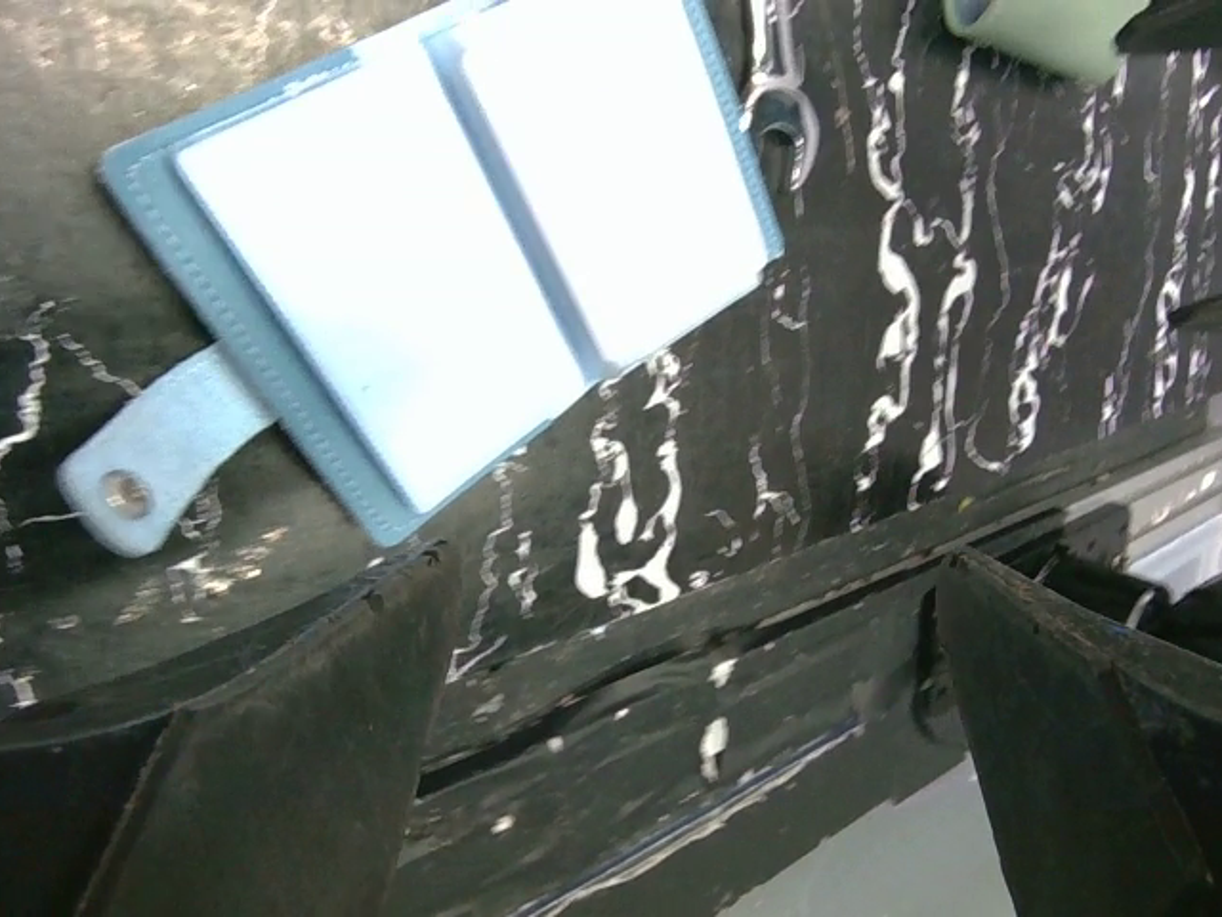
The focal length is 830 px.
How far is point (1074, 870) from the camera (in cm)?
9.7
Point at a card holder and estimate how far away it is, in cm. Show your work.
Position in the image: (434, 249)
Edge pixels: (304, 67), (480, 476)
Apparent size = sqrt((480 - 304)^2 + (476 - 67)^2) = 445 px
Actual size: about 10.2 cm
Distance from the camera = focal length * actual size / apparent size = 830 * 10.2 / 445 = 19.0 cm
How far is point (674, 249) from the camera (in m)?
0.23
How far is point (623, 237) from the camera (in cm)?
22.3
